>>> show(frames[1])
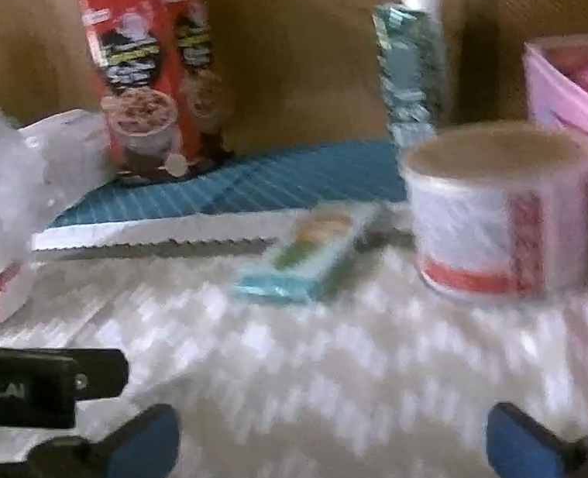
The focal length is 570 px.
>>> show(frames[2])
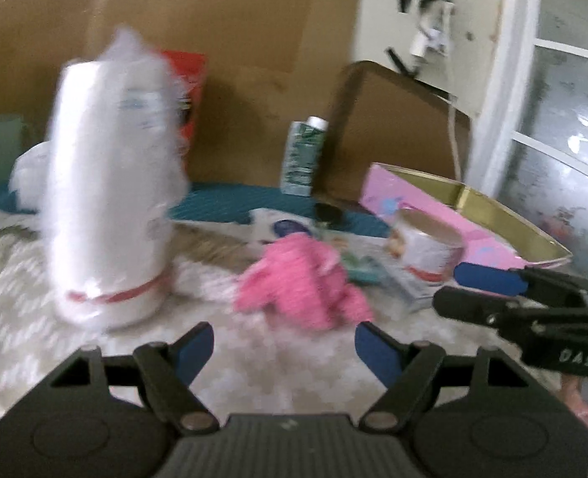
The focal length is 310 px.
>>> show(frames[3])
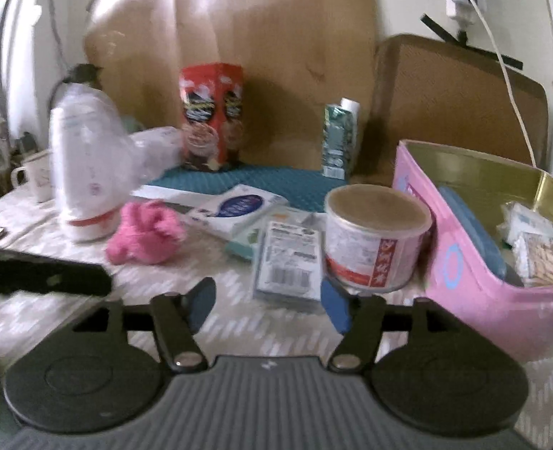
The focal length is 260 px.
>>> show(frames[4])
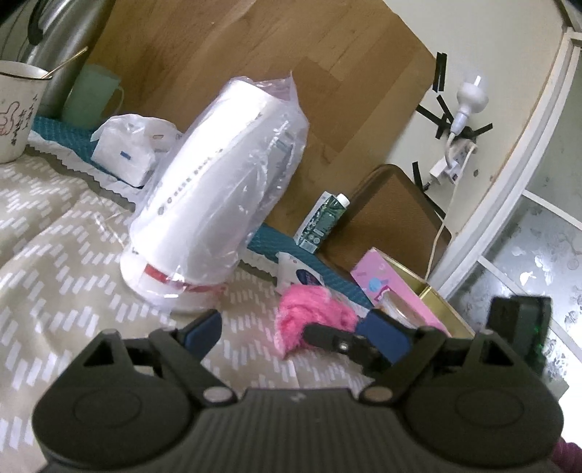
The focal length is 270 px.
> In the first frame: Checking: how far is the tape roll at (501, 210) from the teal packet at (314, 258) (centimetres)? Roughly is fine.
9 centimetres
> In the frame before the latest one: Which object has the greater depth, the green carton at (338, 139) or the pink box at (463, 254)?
the green carton
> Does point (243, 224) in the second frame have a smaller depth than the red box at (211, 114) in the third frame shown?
yes
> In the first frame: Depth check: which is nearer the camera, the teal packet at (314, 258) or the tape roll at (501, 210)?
the tape roll
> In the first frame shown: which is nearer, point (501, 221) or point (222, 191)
point (501, 221)
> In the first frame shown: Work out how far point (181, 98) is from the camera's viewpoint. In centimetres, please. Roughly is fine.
46 centimetres
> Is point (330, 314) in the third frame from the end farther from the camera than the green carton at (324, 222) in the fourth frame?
no
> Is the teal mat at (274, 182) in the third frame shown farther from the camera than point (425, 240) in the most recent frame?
no
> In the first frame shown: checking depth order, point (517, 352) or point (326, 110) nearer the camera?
point (517, 352)
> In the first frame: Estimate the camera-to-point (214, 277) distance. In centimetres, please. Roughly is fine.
29 centimetres
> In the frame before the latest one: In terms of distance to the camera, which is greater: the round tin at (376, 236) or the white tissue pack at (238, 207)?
the white tissue pack
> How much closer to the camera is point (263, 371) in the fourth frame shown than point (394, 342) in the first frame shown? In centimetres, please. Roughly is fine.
4 centimetres
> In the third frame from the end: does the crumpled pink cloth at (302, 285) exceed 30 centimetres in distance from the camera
no
